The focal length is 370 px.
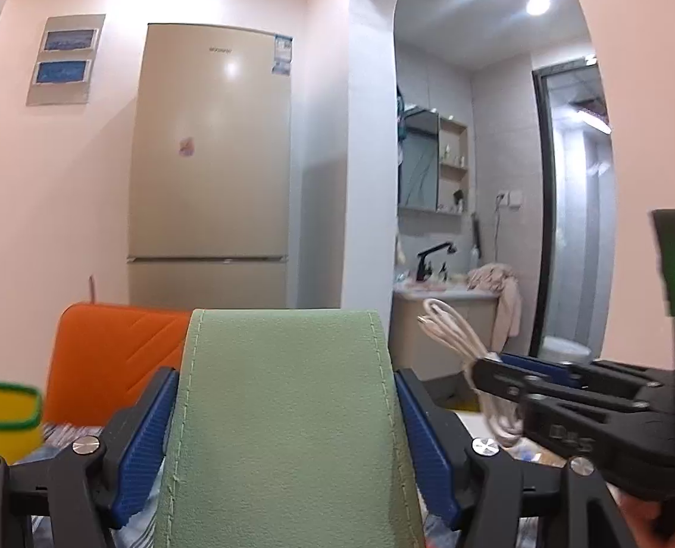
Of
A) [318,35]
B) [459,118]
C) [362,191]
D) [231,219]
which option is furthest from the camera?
[459,118]

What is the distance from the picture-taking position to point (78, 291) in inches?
51.31

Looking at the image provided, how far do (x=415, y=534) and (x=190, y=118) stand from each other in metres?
1.184

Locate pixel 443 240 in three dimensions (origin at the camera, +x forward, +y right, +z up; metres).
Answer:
(2.173, 0.650, 0.201)

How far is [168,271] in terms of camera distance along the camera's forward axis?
3.386ft

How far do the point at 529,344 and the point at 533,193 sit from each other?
0.868 m

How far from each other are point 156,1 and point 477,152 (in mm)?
2125

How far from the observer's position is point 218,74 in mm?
1028

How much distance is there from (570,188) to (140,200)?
3.497 m

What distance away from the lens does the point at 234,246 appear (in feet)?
3.685

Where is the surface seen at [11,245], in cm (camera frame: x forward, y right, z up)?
(112.4, -140.8, 13.3)

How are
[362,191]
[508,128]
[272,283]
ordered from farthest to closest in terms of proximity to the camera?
1. [508,128]
2. [362,191]
3. [272,283]

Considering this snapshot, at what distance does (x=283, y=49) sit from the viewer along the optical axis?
1120 mm

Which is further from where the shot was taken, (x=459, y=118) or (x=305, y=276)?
(x=459, y=118)

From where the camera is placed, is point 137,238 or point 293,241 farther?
point 293,241

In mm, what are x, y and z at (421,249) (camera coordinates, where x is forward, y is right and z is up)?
(2102, 495, 141)

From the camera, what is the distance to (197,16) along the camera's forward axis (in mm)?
1385

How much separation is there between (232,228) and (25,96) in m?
1.254

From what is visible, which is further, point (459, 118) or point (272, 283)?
point (459, 118)

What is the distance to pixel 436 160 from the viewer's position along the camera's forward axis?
81.16 inches

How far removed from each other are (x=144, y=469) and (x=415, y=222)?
2085 millimetres

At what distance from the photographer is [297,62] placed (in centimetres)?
166.0

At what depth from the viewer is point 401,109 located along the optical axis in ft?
5.034
